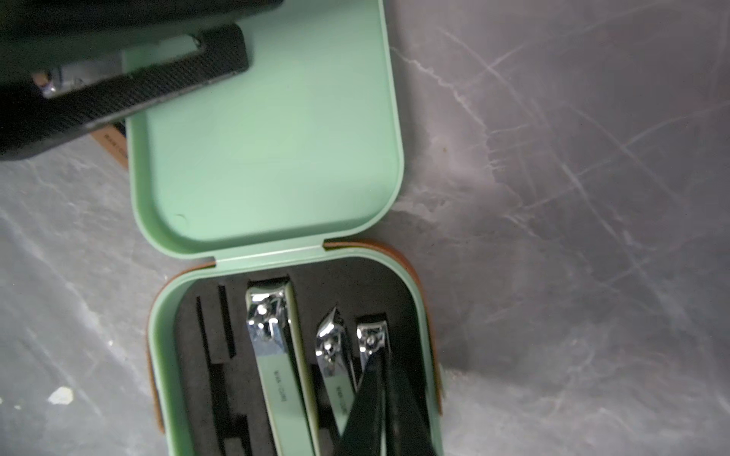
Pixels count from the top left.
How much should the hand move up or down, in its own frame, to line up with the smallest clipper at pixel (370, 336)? up 0.012 meters
